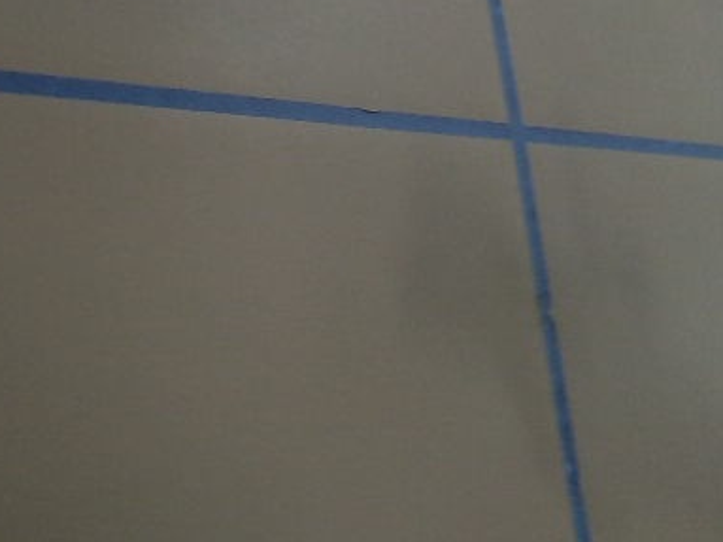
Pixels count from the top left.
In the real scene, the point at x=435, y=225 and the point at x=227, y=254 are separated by 11.8 cm, point to point.
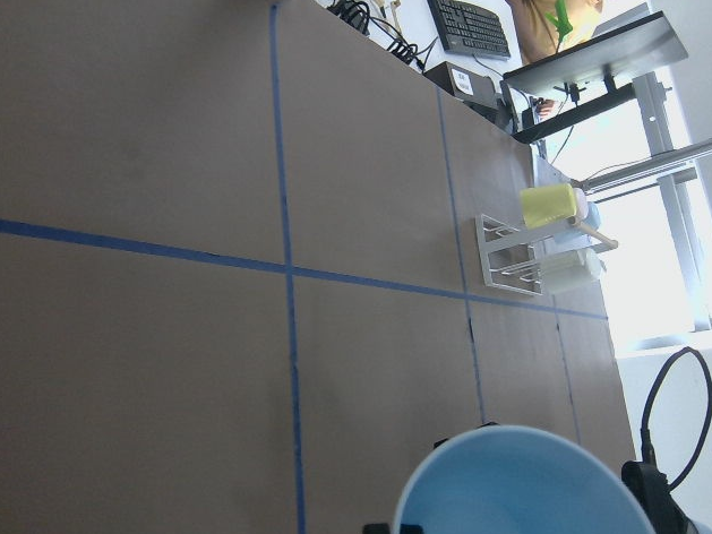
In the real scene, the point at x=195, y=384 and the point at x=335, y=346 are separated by 18.7 cm, point to point.
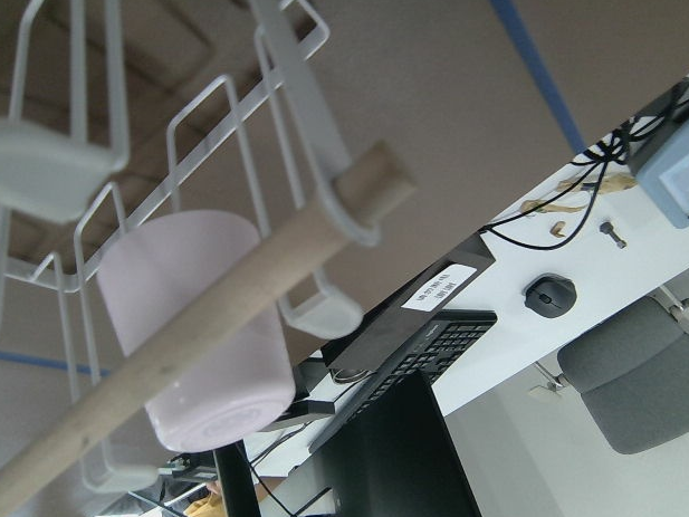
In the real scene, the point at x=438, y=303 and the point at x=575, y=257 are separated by 29.1 cm, point to point.
